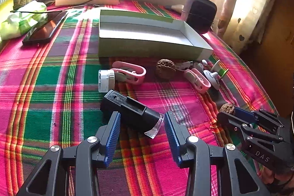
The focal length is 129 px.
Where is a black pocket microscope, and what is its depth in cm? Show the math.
Pixel: (131, 112)
Endpoints: (102, 100), (159, 126)
Apparent size = sqrt((159 - 102)^2 + (126 - 100)^2) = 63 px
Real size: about 6.5 cm
Depth = focal length * real size / apparent size = 129 * 6.5 / 63 = 13.3 cm
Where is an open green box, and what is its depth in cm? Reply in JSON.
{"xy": [153, 34], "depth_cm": 29.6}
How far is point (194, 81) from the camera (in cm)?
19.9
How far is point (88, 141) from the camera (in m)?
0.07
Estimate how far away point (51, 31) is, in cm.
20.5
